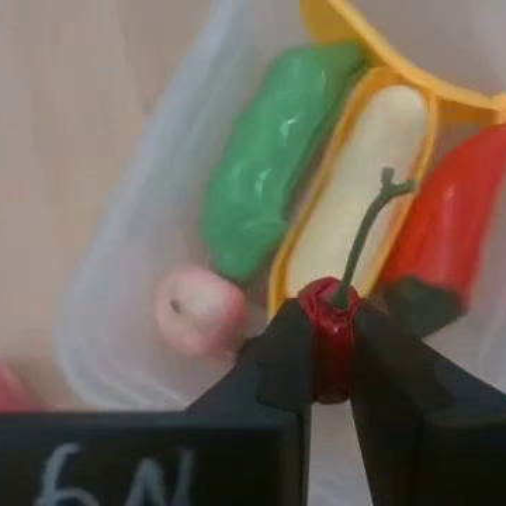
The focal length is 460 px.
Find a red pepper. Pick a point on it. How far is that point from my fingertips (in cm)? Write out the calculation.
Where the fingertips would meet: pixel (319, 329), depth ≈ 10.9 cm
Red pepper: pixel (427, 276), depth ≈ 15.3 cm
Ahead = object depth - fingertip depth = 15.3 - 10.9 = 4.4 cm
Right of the fingertips ≈ 4.1 cm
Down from the fingertips ≈ -1.0 cm
Straight-line distance = √(ahead² + right² + down²) = √(4.4² + 4.1² + (-1.0)²) = 6.1 cm
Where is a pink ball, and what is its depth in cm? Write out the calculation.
Location: (200, 301)
Edges: (154, 307), (245, 317)
Apparent size = √((245 - 154)² + (317 - 307)²) = 92 px
Physical size ≈ 3.0 cm
Distance from the camera = focal length · physical size / apparent size = 460 · 3.0 / 92 = 15.0 cm
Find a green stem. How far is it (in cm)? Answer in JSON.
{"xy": [394, 190], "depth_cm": 14.1}
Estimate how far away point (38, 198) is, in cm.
18.6
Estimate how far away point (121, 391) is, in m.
0.18
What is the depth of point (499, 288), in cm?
18.2
